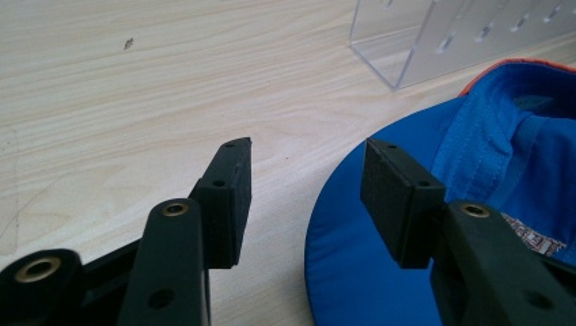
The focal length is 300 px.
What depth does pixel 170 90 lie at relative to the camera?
0.694ft

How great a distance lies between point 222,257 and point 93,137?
0.151m

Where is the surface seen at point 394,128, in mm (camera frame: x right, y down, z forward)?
(50, -16, 138)

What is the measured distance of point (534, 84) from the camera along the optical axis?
175mm

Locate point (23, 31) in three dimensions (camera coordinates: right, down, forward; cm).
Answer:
(-21.8, -10.8, 24.2)

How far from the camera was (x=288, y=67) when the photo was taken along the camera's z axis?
23.4 cm

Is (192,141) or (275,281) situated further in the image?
(192,141)

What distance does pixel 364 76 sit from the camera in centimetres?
23.2

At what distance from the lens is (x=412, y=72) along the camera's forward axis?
0.698ft

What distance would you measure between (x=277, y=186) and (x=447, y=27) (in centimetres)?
15.0

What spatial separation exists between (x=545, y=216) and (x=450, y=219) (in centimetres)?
12.5

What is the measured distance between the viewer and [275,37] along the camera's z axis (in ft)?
0.844

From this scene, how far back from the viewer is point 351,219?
13.3 cm

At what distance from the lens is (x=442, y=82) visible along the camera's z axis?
0.233 m

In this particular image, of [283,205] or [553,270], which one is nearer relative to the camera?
[553,270]

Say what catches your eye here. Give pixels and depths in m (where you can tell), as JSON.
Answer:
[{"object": "clear plastic rack", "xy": [463, 35]}, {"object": "blue cap", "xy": [356, 235], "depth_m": 0.133}]

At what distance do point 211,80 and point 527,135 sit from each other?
204 mm

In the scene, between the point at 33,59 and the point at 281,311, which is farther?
the point at 33,59
